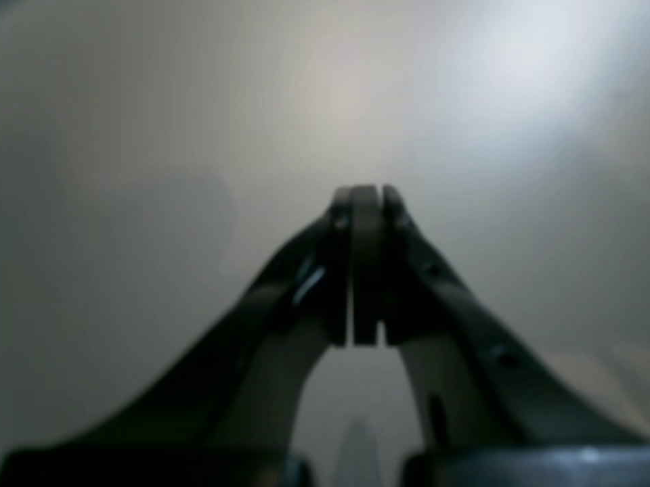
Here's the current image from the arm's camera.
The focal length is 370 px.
In this picture, how far from the camera is the table at (x=129, y=135)? Answer in a sentence.
Relative to the camera, the table at (x=129, y=135) sits at a depth of 253 mm.
Please tell me the depth of the spot at pixel (x=175, y=227) as seen from the camera. Answer in a sentence.
The spot at pixel (x=175, y=227) is at a depth of 232 mm.
Find the distance between the spot at pixel (x=252, y=184) and the camera. Answer in a sentence.
From the viewpoint of this photo, the spot at pixel (x=252, y=184) is 236 mm away.
Find the distance between the spot at pixel (x=252, y=181) and the camera. Answer in a sentence.
The spot at pixel (x=252, y=181) is at a depth of 236 mm.
Which has more distance from the camera: the spot at pixel (x=620, y=296) or the spot at pixel (x=197, y=145)? Answer in a sentence.
Seen from the camera, of the spot at pixel (x=197, y=145) and the spot at pixel (x=620, y=296) the further one is the spot at pixel (x=197, y=145).
